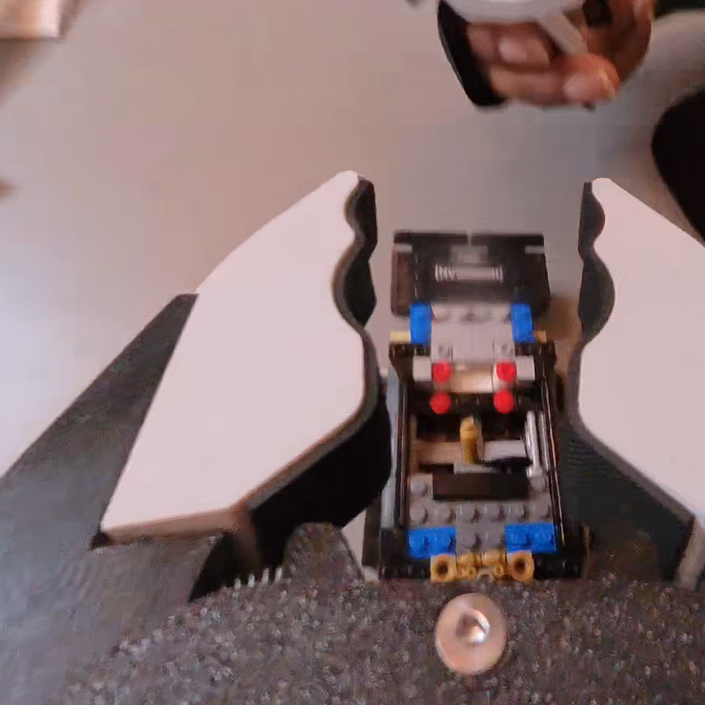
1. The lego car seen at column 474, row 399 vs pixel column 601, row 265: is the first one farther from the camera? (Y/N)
Y
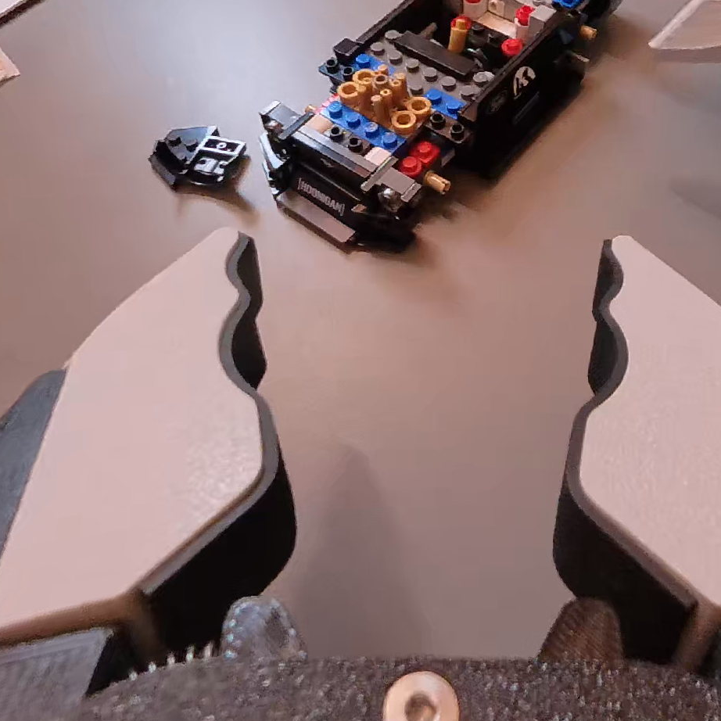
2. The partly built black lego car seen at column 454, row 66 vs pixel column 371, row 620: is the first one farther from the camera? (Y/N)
Y
